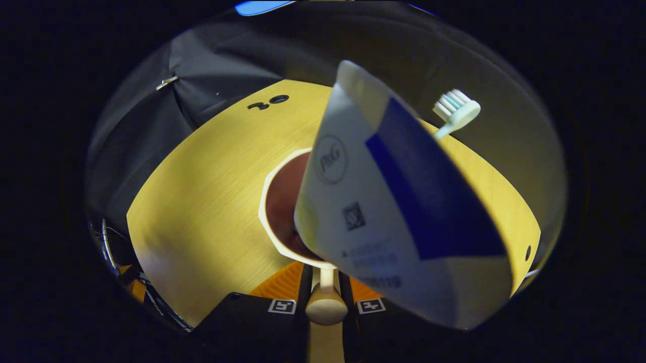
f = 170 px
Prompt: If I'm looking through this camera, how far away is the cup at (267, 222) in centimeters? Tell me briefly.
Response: It's roughly 7.3 cm from the lens.

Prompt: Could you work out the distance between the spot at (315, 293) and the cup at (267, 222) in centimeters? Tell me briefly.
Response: approx 6.0 cm

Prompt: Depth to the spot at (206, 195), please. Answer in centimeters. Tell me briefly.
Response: Approximately 23.2 cm.

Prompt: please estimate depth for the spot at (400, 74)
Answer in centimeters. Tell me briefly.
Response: The camera is 21.0 cm from the spot at (400, 74).

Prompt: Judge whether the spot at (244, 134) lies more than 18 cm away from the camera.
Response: yes

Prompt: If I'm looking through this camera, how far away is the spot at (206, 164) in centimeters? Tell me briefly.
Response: 27.0 cm from the camera.

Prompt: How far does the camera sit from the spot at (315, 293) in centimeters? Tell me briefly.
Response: Somewhere near 7.9 cm.

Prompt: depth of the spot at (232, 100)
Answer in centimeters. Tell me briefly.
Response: About 50.0 cm from the camera.

